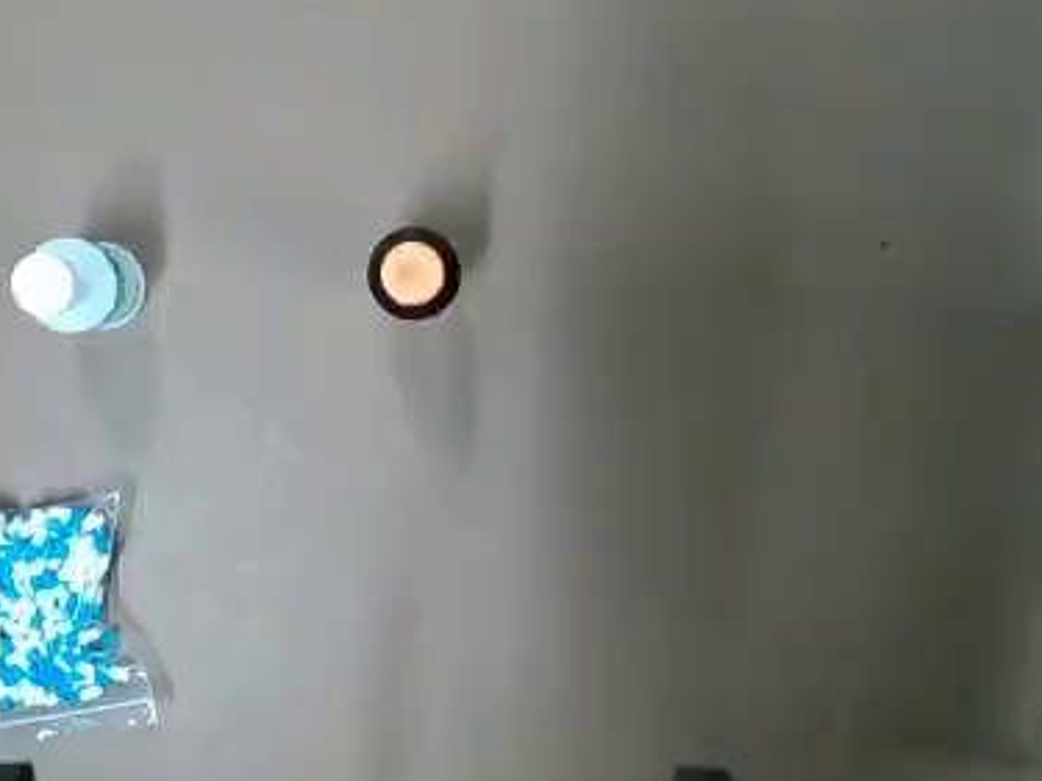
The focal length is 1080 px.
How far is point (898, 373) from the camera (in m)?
0.59
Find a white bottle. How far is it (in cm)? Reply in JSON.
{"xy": [76, 282], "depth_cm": 50.6}
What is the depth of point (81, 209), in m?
0.59
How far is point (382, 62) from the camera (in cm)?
57.6
